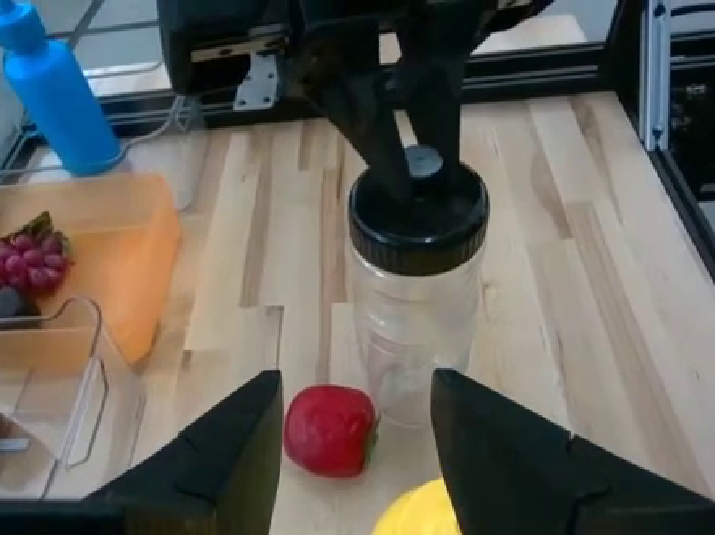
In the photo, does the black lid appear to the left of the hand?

no

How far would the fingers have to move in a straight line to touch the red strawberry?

about 0.247 meters

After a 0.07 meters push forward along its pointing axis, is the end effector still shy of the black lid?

yes

